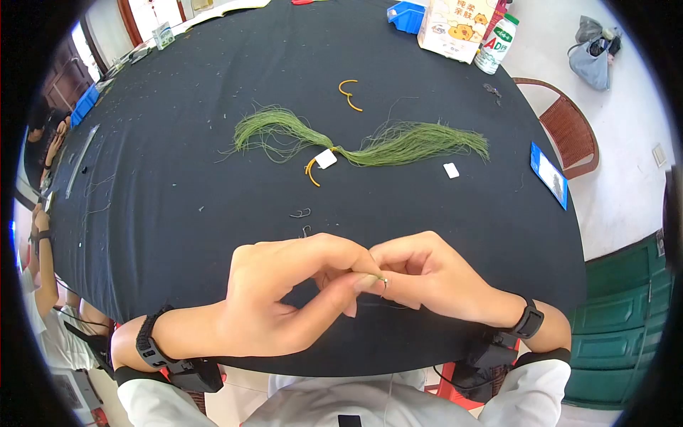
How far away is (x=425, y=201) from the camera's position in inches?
9.57

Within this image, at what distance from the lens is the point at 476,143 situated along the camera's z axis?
28.1 cm

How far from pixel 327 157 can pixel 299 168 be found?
3.4 centimetres

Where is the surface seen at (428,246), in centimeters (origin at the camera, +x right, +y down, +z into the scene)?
(6.0, 2.0, 15.6)

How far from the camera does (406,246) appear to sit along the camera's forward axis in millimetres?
159

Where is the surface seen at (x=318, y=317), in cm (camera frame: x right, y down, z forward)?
(-1.5, 5.1, 10.5)

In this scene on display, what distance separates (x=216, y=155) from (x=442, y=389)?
75.3 cm

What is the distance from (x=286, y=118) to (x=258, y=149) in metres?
0.058

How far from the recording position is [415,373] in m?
0.354

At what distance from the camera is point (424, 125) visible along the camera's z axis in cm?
28.1

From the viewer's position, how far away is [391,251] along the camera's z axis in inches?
6.21

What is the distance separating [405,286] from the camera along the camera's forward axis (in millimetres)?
140

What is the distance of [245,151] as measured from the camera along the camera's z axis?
23.8cm

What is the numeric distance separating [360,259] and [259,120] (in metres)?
0.243

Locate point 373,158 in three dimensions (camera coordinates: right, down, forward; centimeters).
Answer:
(3.0, -7.3, 25.0)

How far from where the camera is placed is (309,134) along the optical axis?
0.248 m
